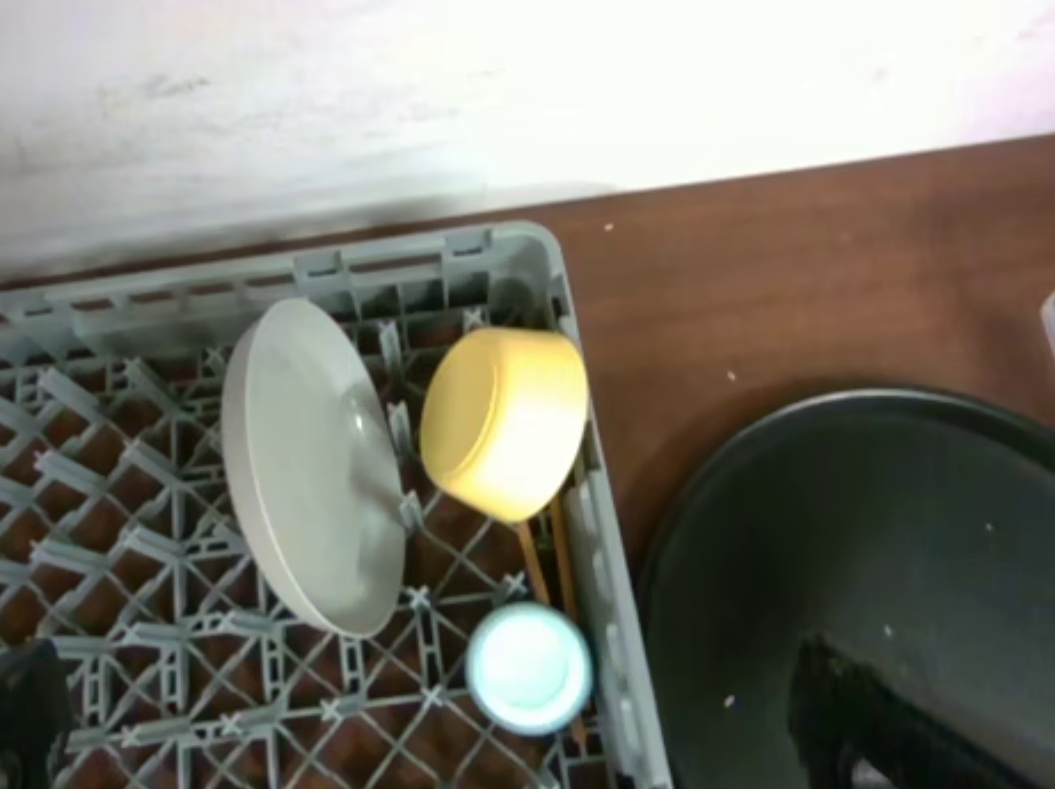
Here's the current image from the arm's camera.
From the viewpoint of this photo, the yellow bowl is 39.5 cm away.
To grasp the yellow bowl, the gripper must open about 9.2 cm.
